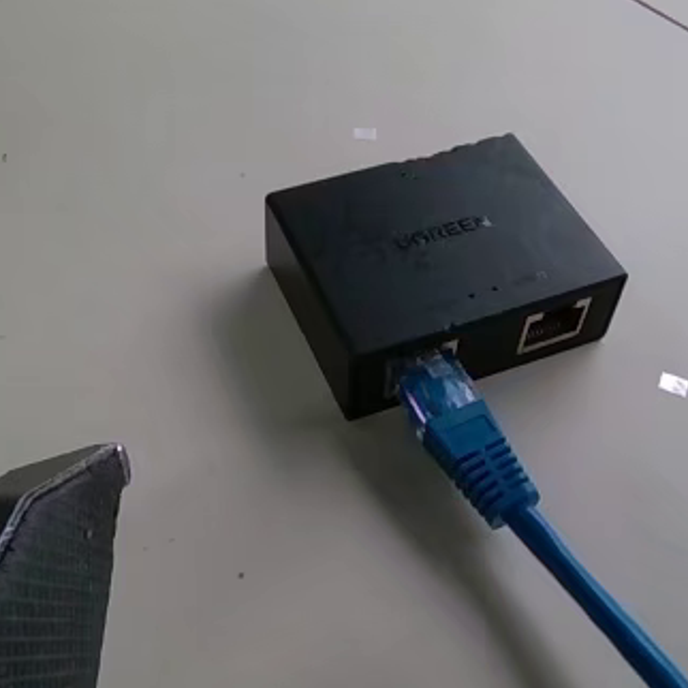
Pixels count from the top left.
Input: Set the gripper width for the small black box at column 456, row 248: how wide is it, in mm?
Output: It measures about 58 mm.
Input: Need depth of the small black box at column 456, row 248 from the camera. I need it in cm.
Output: 15.5 cm or so.
